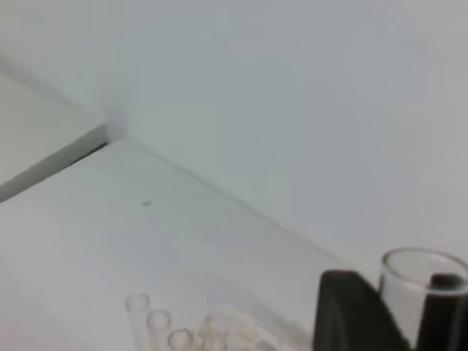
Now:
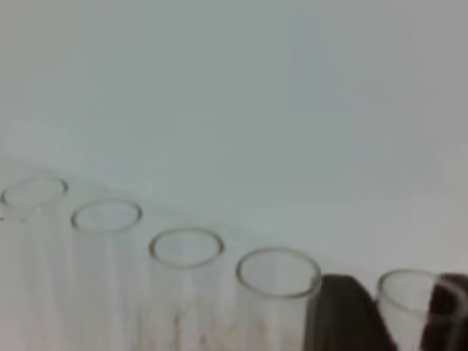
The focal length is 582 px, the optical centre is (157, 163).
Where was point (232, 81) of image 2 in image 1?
[284, 146]
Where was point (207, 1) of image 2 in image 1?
[269, 95]
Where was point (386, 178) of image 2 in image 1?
[374, 227]
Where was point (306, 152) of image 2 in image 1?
[328, 199]
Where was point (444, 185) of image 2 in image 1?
[407, 240]
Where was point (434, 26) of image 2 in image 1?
[400, 148]
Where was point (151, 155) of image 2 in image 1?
[236, 175]
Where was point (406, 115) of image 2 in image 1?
[384, 194]
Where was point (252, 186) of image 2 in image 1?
[297, 210]
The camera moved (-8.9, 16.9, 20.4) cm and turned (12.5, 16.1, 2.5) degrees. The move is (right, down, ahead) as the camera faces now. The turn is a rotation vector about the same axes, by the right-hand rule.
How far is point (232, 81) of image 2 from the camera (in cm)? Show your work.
In image 1: (284, 146)
Lens distortion: small
Corrected for the turn = (284, 146) rotated by (-12.5, -16.1, -2.5) degrees = (121, 272)
Shift in y = 272 - 81 = 191 px
Pixels from centre = 272 - 163 = 109 px
Depth = (focal length * move down - pixels from centre * move ahead) / shift = (582 * 16.9 - 109 * 20.4) / 191 = (9835.8 - 2223.6) / 191 = 7612.2 / 191 = 39.9 cm
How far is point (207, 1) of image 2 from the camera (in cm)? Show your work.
In image 1: (269, 95)
Lens distortion: small
Corrected for the turn = (269, 95) rotated by (-12.5, -16.1, -2.5) degrees = (103, 222)
Shift in y = 222 - 1 = 221 px
Pixels from centre = 222 - 163 = 59 px
Depth = (focal length * move down - pixels from centre * move ahead) / shift = (582 * 16.9 - 59 * 20.4) / 221 = (9835.8 - 1203.6) / 221 = 8632.2 / 221 = 39.1 cm
